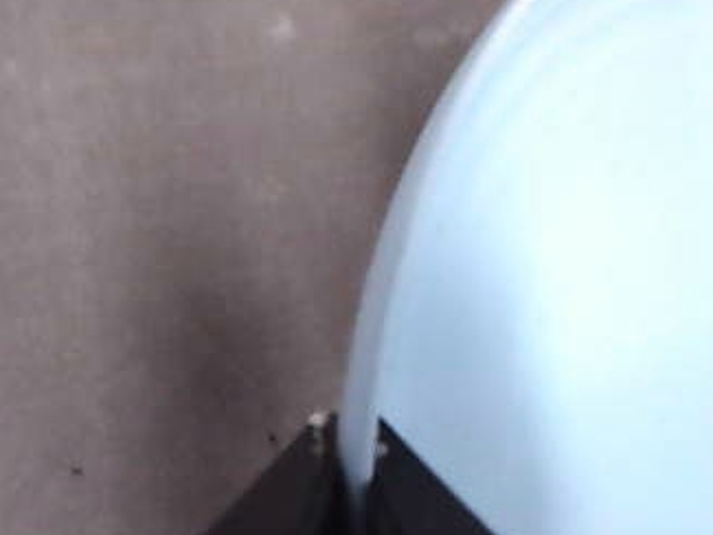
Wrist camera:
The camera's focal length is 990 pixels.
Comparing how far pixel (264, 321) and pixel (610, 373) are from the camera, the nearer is pixel (610, 373).
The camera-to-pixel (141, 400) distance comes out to 39.0 centimetres.
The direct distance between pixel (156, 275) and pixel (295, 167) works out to 7.8 centimetres.
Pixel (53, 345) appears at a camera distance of 39.8 centimetres.
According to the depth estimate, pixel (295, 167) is 43.9 centimetres from the camera.
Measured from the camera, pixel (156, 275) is 41.3 centimetres away.
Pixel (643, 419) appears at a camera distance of 17.8 centimetres.
